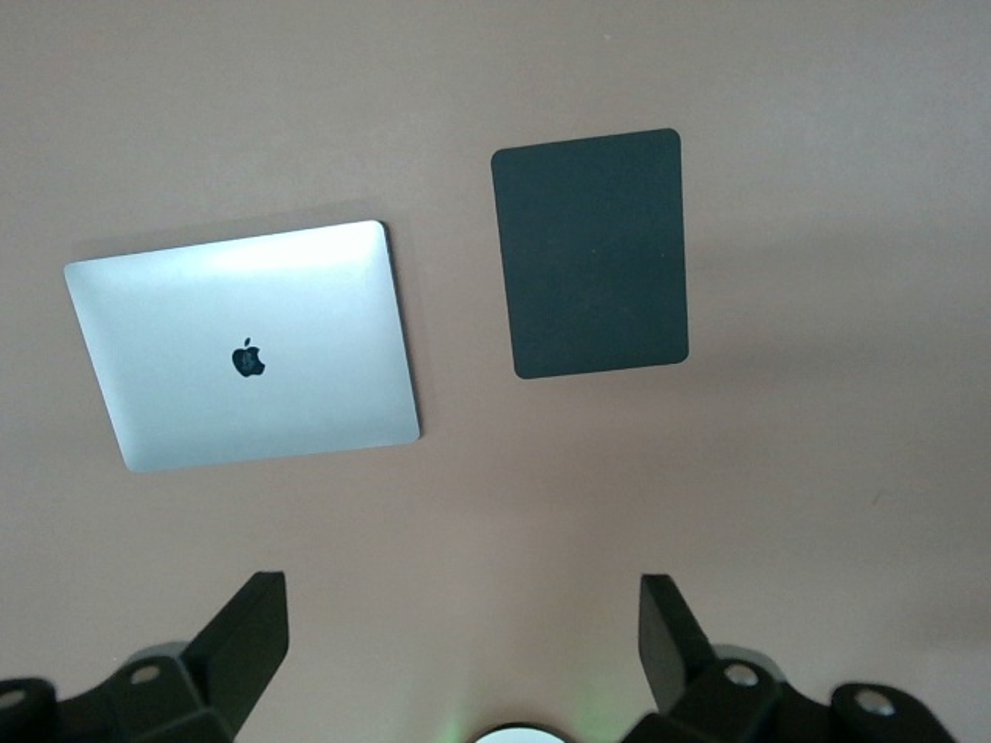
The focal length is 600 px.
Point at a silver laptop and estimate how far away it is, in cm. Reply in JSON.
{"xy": [253, 347], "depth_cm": 56.7}
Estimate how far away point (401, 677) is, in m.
0.675
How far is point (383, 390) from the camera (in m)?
0.575
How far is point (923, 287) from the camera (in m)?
0.544
